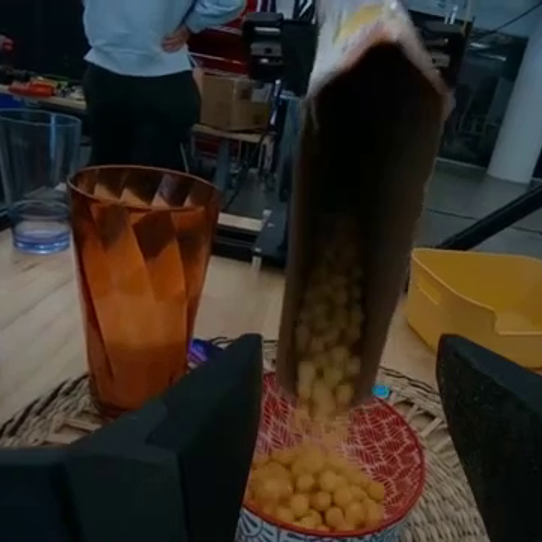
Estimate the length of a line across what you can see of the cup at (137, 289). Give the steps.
True span: about 7.2 cm
Edge pixels: (80, 292), (202, 286)
Apparent span = sqrt((202 - 80)^2 + (292 - 286)^2) = 122 px
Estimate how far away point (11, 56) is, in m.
2.877
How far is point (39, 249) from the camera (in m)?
0.544
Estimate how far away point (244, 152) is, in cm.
302.8
